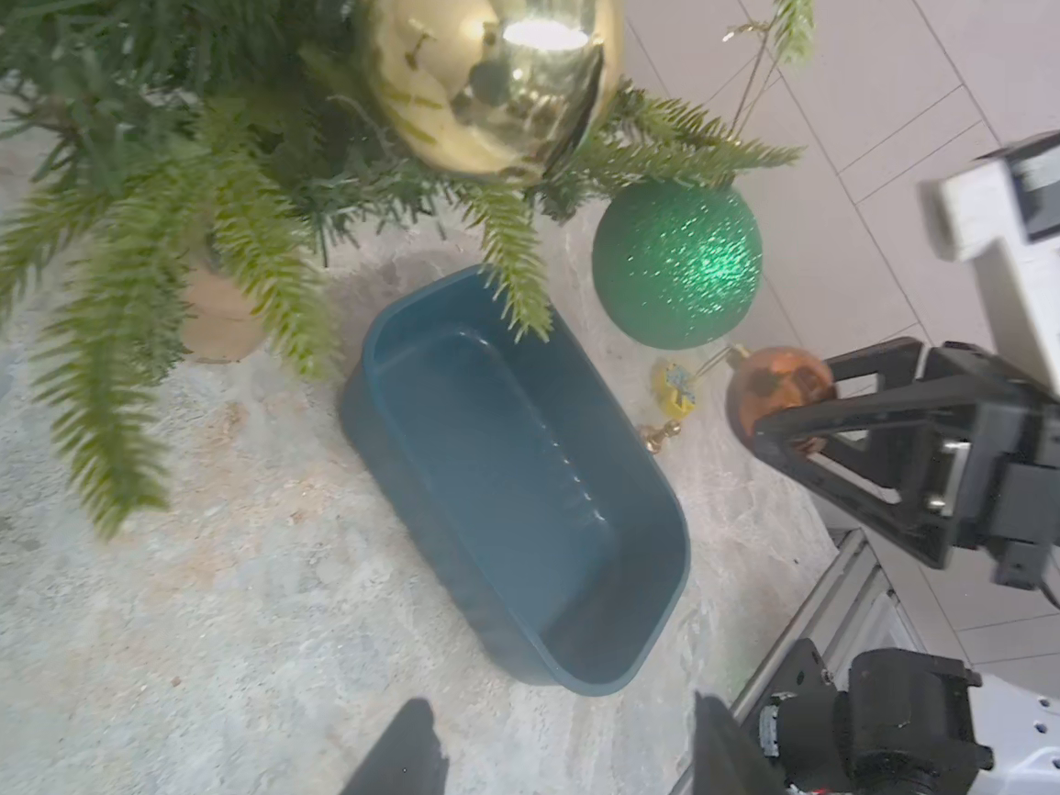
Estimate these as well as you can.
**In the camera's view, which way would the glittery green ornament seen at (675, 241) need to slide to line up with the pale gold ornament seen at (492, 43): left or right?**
left

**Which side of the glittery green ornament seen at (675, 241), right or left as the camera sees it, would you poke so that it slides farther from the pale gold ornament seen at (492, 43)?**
left

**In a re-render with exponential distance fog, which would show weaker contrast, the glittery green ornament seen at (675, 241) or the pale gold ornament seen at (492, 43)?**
the glittery green ornament

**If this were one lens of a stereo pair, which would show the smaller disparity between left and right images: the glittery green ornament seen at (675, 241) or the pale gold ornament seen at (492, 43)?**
the glittery green ornament

